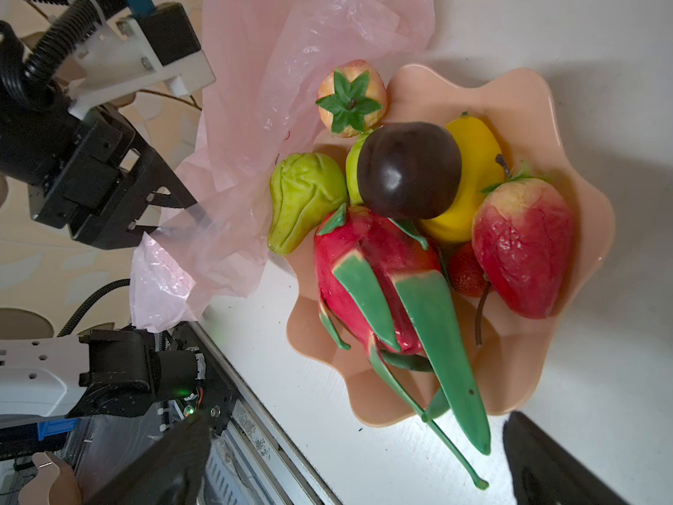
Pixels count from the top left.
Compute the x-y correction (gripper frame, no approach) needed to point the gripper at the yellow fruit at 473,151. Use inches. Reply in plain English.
The in-plane displacement from the gripper axis to the yellow fruit at 473,151 amounts to 3.1 in right and 2.3 in up.

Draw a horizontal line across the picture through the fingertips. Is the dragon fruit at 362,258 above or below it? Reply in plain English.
In the picture, the dragon fruit at 362,258 is above the fingertips.

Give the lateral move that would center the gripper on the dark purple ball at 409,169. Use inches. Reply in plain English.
The left-right offset of the dark purple ball at 409,169 with respect to the end effector is 1.3 in right.

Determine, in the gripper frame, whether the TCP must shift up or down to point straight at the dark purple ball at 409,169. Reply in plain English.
To aim directly at the dark purple ball at 409,169, the end effector must shift, in its own frame, up.

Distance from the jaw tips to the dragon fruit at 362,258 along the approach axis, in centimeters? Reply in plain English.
The approach depth from the fingertips to the dragon fruit at 362,258 is about 10.4 cm.

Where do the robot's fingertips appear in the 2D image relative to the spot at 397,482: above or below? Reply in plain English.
In the 2D image, the robot's fingertips are above the spot at 397,482.

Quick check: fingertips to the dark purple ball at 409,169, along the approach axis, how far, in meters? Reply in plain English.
Along the gripper's pointing direction, the dark purple ball at 409,169 lies ahead of the fingertips by 0.107 m.

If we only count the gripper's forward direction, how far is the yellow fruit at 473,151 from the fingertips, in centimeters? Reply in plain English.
In the gripper's forward direction, the gap from the tips to the yellow fruit at 473,151 measures 13.8 cm.

